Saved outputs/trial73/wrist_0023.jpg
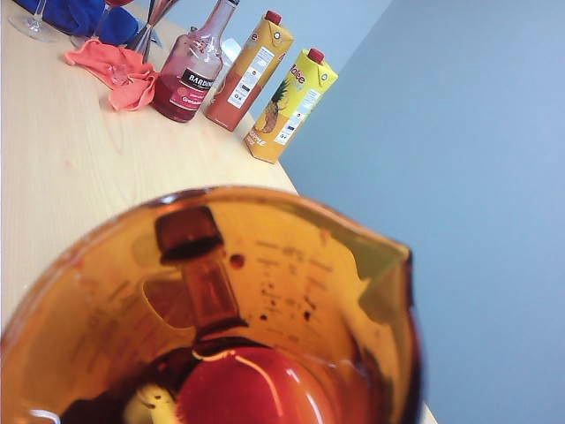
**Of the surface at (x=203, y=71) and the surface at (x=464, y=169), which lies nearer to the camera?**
surface at (x=203, y=71)

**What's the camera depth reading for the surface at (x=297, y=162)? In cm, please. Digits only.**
255.8

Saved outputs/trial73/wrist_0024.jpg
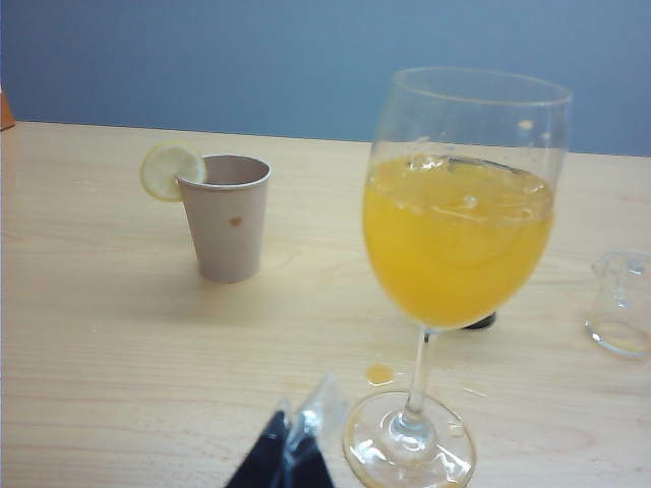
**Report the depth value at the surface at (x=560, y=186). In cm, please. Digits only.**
63.8

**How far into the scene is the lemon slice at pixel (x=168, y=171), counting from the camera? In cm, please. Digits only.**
35.1

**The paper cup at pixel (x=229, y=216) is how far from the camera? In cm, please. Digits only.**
36.2

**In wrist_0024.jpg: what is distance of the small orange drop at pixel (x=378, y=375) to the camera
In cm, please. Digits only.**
31.6

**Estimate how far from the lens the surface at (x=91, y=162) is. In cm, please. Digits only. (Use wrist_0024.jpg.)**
63.0

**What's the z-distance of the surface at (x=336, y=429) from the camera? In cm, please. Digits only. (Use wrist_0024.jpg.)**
27.6

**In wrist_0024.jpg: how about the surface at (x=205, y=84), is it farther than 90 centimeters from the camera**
no

